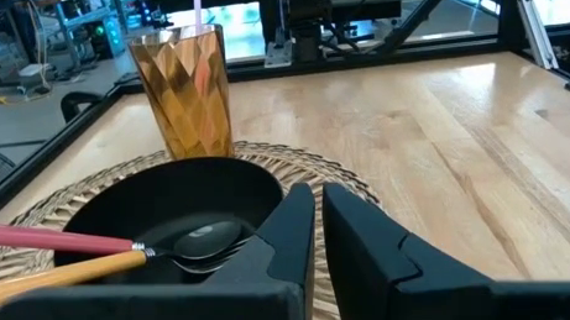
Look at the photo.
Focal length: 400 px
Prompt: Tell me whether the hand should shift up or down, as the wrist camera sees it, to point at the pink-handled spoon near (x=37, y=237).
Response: down

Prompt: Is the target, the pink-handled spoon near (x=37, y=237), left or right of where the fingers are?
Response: left

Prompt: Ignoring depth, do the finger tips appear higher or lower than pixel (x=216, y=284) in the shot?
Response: higher

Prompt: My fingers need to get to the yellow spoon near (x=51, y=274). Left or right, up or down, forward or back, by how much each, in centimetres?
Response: left by 14.8 centimeters, down by 11.3 centimeters, forward by 10.0 centimeters

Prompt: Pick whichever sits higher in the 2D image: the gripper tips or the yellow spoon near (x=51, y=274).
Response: the gripper tips

